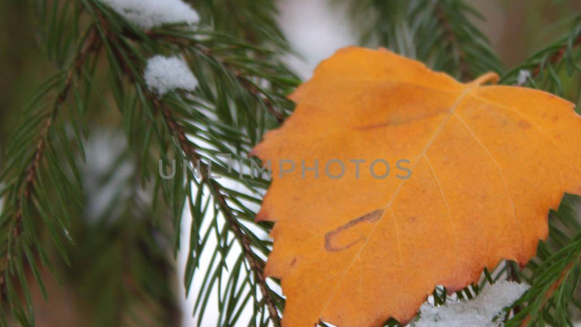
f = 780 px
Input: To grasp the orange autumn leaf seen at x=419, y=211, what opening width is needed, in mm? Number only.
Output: 50
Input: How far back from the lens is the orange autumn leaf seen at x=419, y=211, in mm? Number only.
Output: 117
